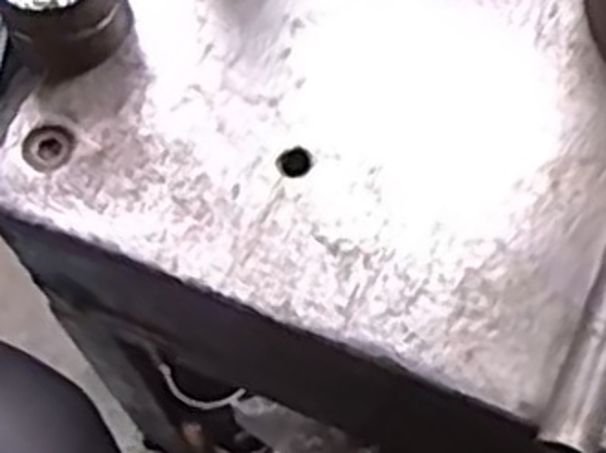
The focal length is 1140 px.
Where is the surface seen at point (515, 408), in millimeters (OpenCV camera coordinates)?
(78, 67, 415)

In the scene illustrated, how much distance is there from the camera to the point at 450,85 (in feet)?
1.55

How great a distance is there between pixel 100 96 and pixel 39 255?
0.257ft

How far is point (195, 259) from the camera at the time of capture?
1.461ft

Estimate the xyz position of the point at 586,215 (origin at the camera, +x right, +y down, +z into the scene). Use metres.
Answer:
(0.110, -0.004, 0.444)

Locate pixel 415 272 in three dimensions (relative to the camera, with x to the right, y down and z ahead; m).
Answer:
(0.044, 0.018, 0.440)

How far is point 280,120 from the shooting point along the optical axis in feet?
1.54

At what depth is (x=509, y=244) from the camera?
0.44 metres

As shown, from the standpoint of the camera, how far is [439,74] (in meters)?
0.47

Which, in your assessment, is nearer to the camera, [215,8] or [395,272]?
[395,272]

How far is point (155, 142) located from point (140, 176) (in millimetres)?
16

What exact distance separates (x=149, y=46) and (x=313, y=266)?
123 millimetres

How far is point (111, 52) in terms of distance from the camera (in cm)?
48.3

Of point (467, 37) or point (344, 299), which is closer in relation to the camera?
point (344, 299)

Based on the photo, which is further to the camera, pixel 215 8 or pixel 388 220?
pixel 215 8

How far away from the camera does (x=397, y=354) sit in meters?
0.42

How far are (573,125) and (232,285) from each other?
15.1 cm

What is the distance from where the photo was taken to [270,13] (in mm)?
492

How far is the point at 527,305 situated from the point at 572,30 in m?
0.12

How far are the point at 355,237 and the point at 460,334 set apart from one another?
2.20 inches

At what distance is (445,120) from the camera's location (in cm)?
46.7
